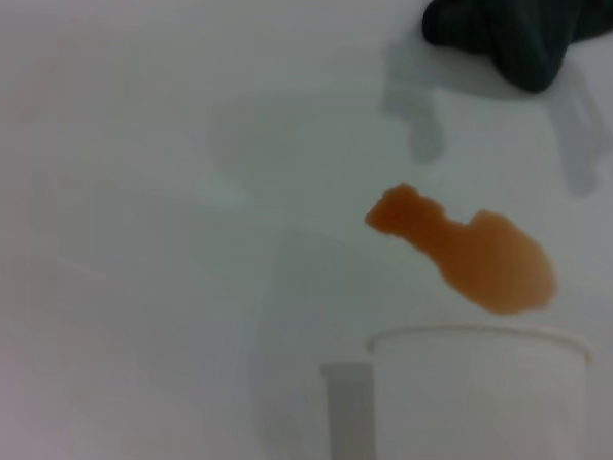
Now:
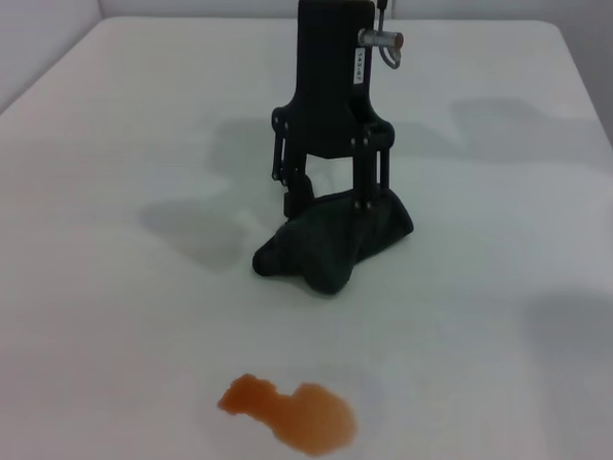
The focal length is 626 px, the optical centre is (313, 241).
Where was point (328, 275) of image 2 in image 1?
[537, 60]
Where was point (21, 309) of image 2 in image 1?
[103, 34]
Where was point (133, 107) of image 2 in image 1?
out of view
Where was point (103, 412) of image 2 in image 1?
[214, 199]
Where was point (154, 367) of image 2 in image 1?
[280, 150]
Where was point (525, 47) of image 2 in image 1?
out of view
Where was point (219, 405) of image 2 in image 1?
[367, 220]
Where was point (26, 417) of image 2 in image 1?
[112, 187]
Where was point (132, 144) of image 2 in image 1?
out of view
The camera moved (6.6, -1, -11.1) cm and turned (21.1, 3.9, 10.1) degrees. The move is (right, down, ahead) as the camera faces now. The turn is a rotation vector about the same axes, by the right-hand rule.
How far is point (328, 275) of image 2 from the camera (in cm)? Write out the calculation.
Same point in image 1: (537, 60)
Lens distortion: small
With the camera's turn undone = (537, 60) rotated by (-21.1, -3.9, -10.1) degrees = (468, 265)
Parallax in x = 468 − 328 = 140 px
Pixels from centre = 468 − 313 = 155 px
Depth = (focal length × move right − pixels from centre × move ahead) ÷ parallax = (626 × 6.6 − 155 × (-11.1)) ÷ 140 = (4131.6 − (-1720.5)) ÷ 140 = 5852.1 ÷ 140 = 41.8 cm
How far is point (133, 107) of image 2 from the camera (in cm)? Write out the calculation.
Same point in image 1: out of view, so can't triangulate
Estimated depth ≈ 65.8 cm
